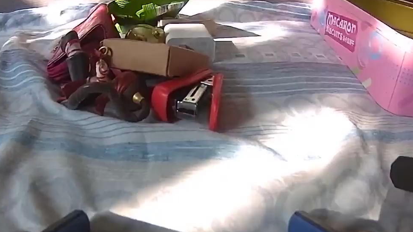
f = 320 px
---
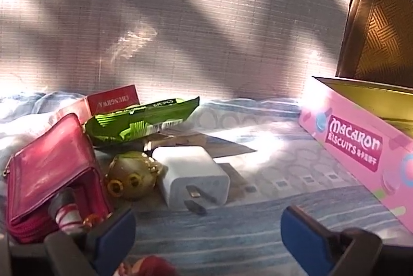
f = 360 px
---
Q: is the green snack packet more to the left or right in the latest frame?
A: left
